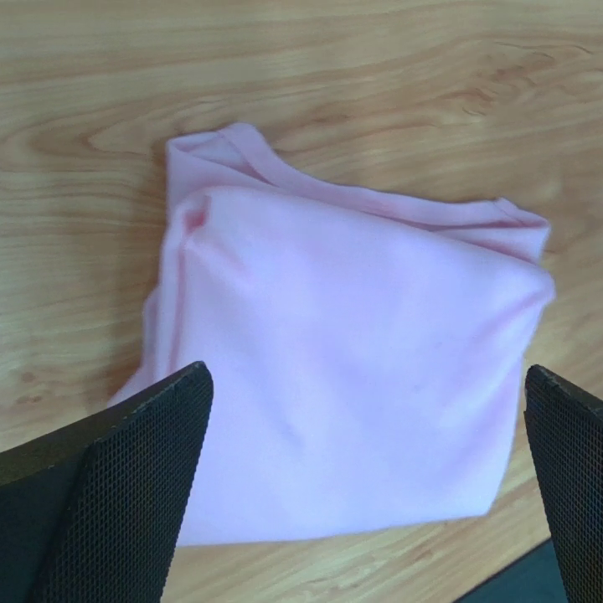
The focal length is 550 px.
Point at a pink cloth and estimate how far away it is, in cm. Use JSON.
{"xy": [352, 298], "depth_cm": 28.1}
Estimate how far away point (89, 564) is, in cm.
8.5
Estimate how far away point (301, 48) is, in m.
0.274
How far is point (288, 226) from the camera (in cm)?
25.4
